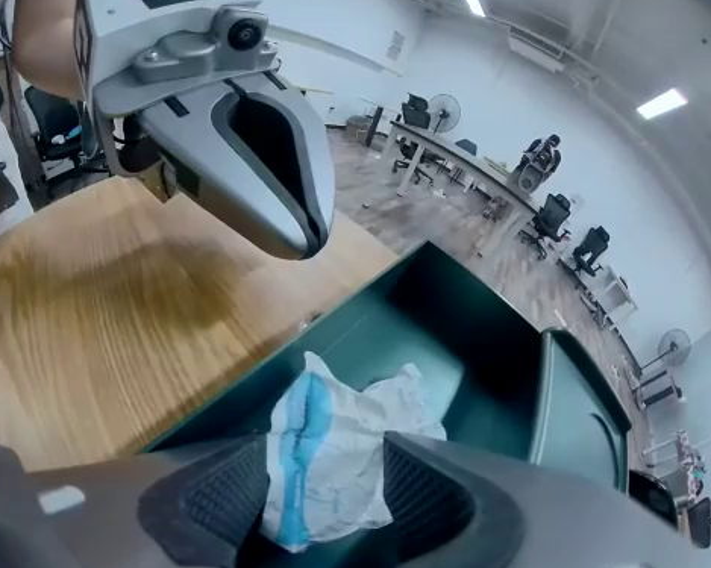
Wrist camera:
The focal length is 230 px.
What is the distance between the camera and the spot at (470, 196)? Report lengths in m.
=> 4.157 m
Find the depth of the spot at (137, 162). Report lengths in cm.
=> 9.4 cm
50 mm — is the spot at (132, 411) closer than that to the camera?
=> no
